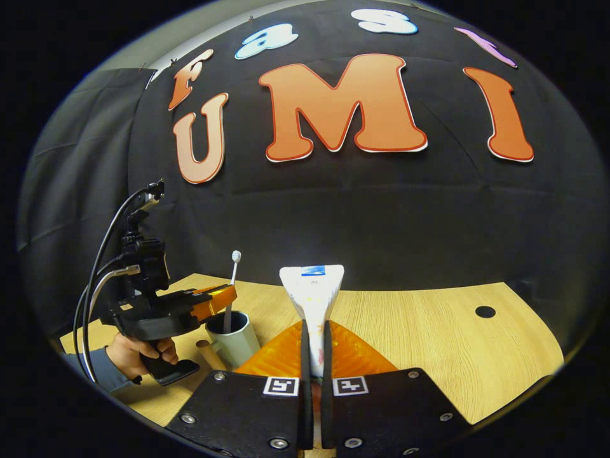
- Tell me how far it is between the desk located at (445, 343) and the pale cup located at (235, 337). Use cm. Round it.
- 35 cm
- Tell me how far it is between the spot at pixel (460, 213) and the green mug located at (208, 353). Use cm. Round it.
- 54 cm
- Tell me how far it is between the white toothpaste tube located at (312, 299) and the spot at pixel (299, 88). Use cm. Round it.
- 48 cm
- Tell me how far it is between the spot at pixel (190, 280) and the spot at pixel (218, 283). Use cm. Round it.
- 14 cm
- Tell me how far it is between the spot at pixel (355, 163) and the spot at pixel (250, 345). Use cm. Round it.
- 43 cm
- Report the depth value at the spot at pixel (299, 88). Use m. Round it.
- 0.36 m
